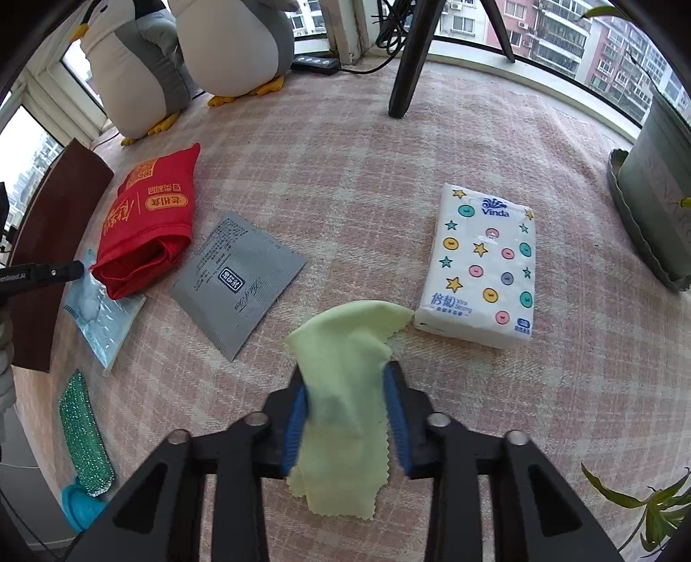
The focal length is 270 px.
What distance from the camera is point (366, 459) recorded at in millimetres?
108

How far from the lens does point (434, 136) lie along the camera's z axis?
16.6 centimetres

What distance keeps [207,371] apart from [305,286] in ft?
0.261

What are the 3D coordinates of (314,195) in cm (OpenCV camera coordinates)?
(-2.1, -6.8, 16.4)

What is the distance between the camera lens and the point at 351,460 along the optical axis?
108 millimetres

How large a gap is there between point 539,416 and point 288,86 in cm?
35.9

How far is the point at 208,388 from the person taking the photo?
139mm

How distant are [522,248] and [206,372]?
185mm

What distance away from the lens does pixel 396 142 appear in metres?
0.169

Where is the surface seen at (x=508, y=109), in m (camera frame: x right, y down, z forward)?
(0.152, -0.179, 0.168)

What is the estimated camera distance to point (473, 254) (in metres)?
0.108

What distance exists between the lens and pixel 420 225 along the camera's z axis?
5.78 inches

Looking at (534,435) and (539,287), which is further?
(539,287)

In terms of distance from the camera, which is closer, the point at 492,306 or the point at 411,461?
the point at 411,461

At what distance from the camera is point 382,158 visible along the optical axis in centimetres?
16.5

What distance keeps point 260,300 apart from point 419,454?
0.116 metres
